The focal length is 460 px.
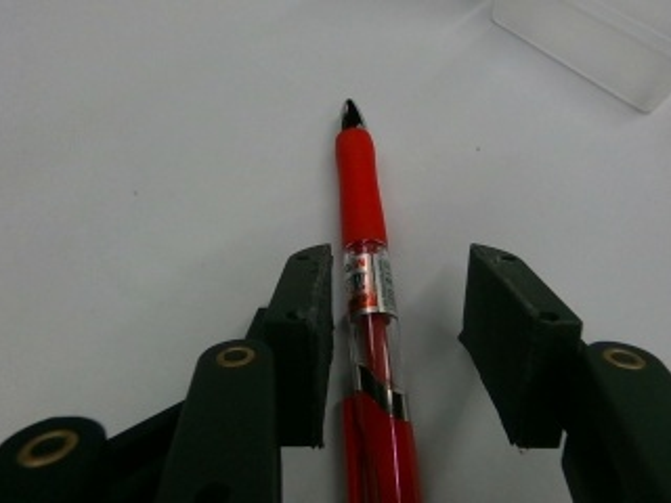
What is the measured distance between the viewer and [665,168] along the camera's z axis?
136 mm

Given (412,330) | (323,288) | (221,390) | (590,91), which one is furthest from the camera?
(590,91)

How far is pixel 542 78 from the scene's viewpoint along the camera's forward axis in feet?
0.519

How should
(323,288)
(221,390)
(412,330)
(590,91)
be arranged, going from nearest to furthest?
(221,390) → (323,288) → (412,330) → (590,91)

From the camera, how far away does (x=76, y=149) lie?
0.498 ft

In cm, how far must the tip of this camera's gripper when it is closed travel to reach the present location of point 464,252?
2.5

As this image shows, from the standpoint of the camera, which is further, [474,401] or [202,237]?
[202,237]

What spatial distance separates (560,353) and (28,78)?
0.194 m

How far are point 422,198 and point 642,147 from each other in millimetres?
75

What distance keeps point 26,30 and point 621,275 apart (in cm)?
23.0

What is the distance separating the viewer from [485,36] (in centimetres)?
17.0

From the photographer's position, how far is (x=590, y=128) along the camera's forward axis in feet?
0.477

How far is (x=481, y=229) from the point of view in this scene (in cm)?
12.9

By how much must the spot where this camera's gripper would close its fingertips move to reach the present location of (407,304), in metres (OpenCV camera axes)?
(0.003, 0.006, 0.006)

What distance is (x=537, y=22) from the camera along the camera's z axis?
16.2 centimetres

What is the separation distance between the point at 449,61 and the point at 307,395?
0.450 ft

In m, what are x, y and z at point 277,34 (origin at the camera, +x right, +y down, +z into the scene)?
(-0.022, -0.083, 0.176)

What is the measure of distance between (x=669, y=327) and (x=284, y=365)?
0.102m

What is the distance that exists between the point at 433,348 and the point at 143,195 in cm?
9.7

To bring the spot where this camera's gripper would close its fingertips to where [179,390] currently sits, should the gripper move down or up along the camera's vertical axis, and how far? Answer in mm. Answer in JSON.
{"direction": "down", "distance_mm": 26}

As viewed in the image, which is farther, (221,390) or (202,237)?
(202,237)

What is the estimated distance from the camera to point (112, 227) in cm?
13.6

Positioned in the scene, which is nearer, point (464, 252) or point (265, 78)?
point (464, 252)

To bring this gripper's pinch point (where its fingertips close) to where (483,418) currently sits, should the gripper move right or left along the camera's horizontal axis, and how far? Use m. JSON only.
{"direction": "right", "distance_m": 0.019}

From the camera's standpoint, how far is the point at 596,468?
0.060m

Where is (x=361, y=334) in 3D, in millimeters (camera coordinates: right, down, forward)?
(6, 19, 107)

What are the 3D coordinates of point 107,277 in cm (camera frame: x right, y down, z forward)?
(-6.2, 0.7, 12.8)
